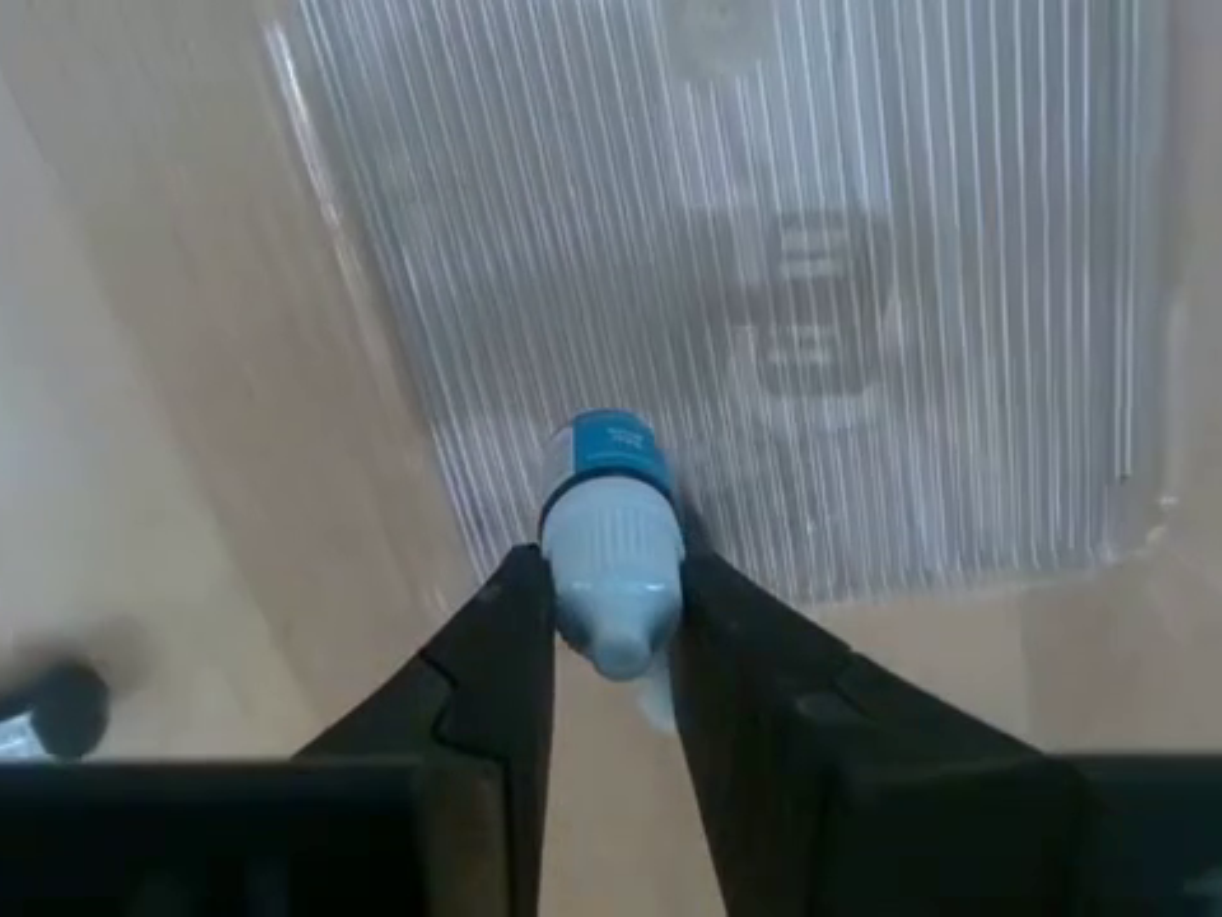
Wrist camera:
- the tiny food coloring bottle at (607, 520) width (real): 17 millimetres
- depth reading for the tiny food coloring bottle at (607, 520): 97 millimetres
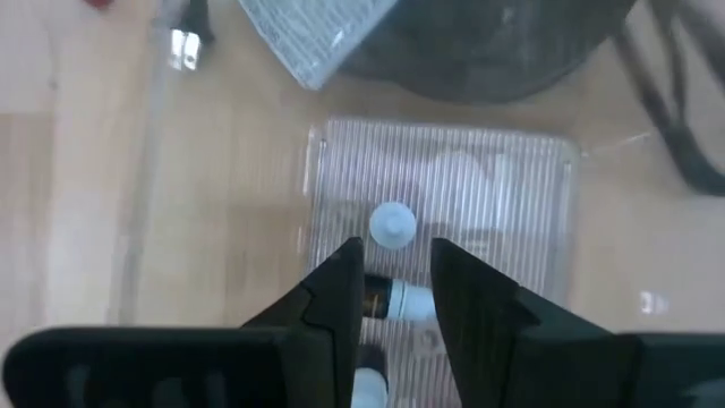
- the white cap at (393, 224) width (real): 21 millimetres
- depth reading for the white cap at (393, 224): 162 millimetres
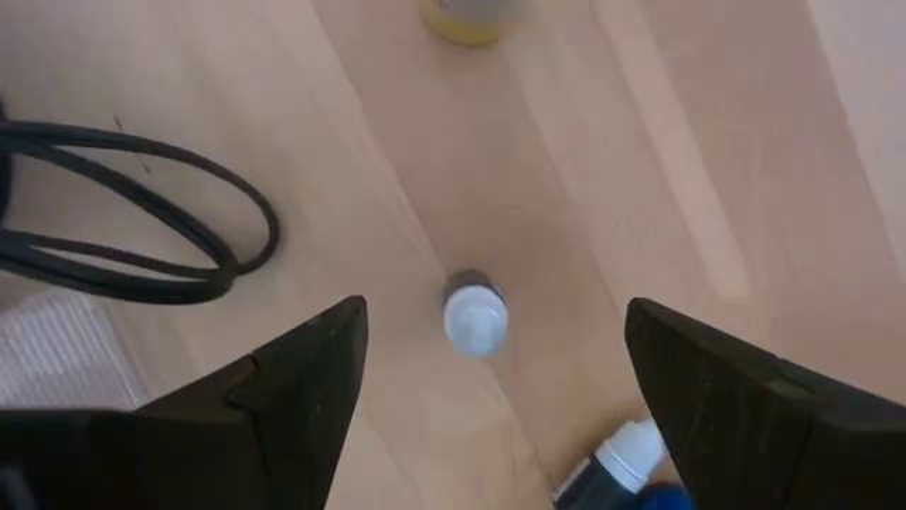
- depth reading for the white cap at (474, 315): 124 millimetres
